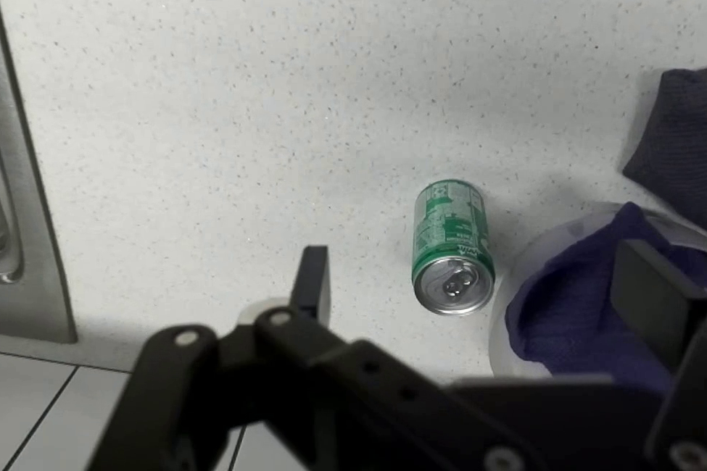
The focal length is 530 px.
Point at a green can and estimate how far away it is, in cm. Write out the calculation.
Pixel: (452, 261)
Endpoints: (413, 247), (488, 247)
Apparent span = 488 - 413 = 75 px
True span ≈ 5.1 cm
Distance from the camera = focal length × true span / apparent span = 530 × 5.1 / 75 = 36.0 cm
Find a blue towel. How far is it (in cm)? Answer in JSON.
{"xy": [568, 330], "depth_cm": 39.1}
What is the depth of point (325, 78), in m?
0.39
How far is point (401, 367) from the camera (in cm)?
9.4
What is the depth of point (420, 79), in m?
0.38
